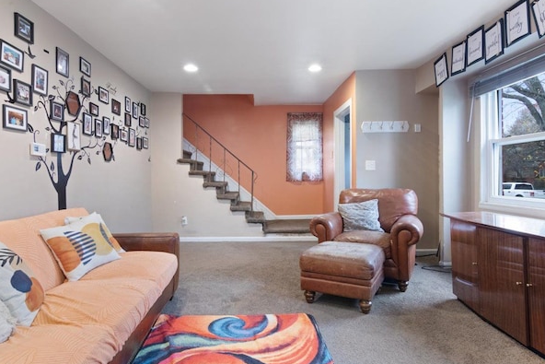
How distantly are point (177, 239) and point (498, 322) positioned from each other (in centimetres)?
247

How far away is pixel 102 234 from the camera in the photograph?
2060 mm

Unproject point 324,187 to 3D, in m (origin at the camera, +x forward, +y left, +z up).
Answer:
(5.55, -1.05, -0.11)

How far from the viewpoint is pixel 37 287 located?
54.3 inches

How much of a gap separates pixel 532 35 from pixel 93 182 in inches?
165

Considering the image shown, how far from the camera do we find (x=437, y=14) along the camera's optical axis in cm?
240

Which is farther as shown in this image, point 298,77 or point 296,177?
point 296,177

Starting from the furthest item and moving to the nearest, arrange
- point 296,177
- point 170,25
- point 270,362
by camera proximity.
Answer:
point 296,177 → point 170,25 → point 270,362

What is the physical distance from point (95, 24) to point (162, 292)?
95.8 inches

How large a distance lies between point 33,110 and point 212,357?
227 centimetres

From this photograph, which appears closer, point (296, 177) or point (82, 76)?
point (82, 76)

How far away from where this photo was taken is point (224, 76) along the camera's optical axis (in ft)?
12.5

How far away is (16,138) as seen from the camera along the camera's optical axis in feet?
6.53

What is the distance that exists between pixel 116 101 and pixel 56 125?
1.14m

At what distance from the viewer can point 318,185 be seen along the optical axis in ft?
18.5

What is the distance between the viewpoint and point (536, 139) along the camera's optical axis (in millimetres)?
2468

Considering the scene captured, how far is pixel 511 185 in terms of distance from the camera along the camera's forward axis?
2802 millimetres

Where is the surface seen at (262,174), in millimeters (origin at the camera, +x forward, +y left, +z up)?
(5616, 198, 152)

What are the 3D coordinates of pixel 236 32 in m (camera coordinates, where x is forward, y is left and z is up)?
(2.65, 0.35, 1.44)

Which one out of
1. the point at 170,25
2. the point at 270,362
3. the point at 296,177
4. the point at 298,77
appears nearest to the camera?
the point at 270,362

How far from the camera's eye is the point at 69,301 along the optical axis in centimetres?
138

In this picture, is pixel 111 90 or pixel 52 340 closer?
pixel 52 340

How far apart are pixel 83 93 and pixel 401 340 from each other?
3.48 metres
